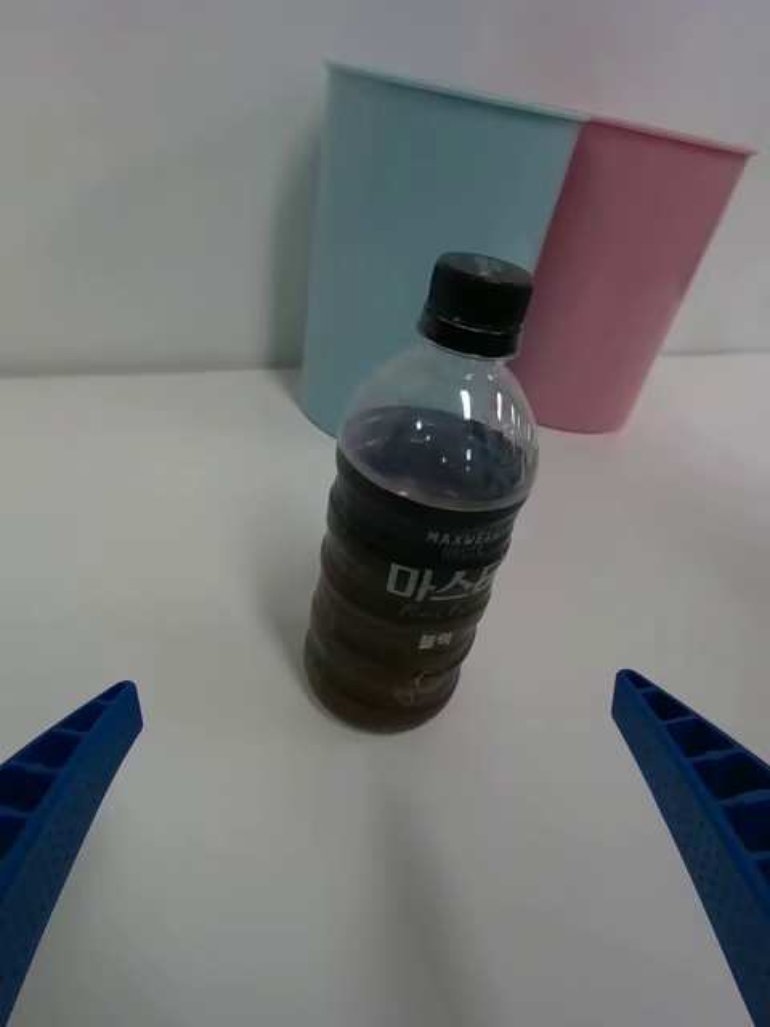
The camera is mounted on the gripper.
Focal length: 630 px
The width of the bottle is 6.2 centimetres.
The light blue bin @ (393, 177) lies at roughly 35.1 centimetres from the camera.
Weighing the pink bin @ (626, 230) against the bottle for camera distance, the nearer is the bottle.
